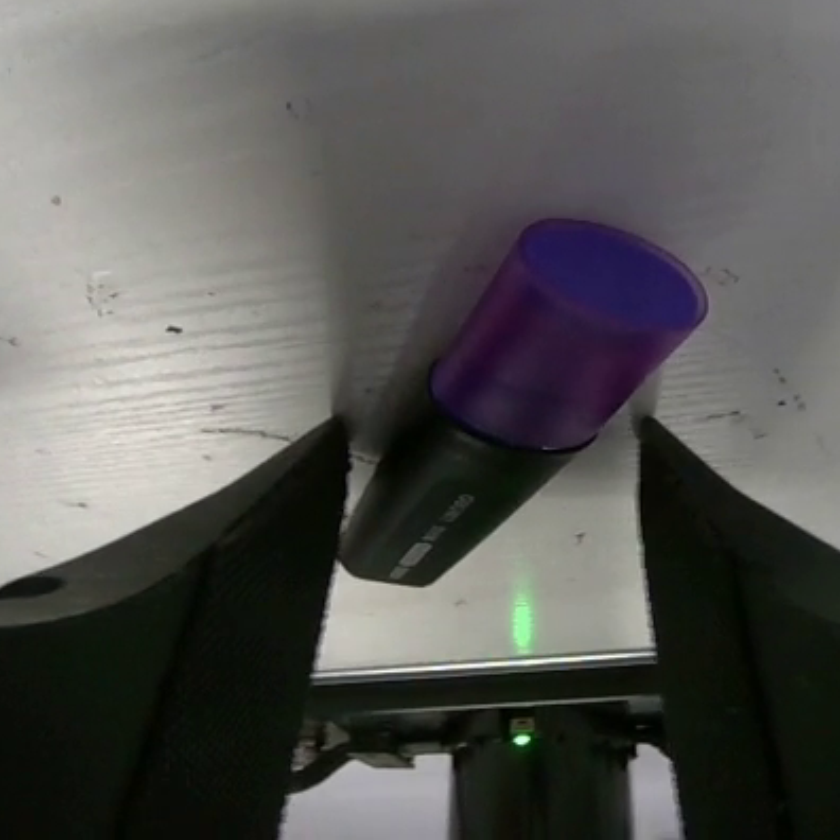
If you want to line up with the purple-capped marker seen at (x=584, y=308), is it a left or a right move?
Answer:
right
